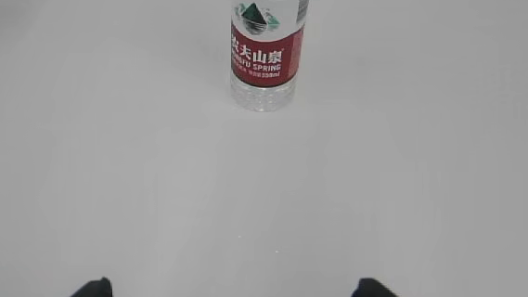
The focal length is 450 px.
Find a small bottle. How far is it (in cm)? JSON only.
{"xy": [266, 21], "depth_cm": 34.4}
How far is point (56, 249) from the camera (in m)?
0.351
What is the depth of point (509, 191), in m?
0.382
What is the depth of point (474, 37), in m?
0.490
